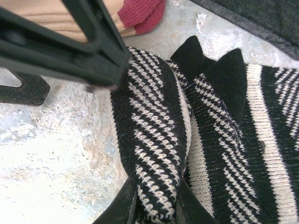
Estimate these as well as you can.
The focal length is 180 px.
Input: Which way should you move, and how far in each direction, so you point directly at the striped sock at (259, 112), in inches? Format: JSON Use signs: + is left and up.
Output: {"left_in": -2.7, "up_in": 0.8}
Input: how far do the fingers have to go forward to get to the striped sock at (259, 112)
Answer in inches. Format: JSON
Output: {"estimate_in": 1.4}
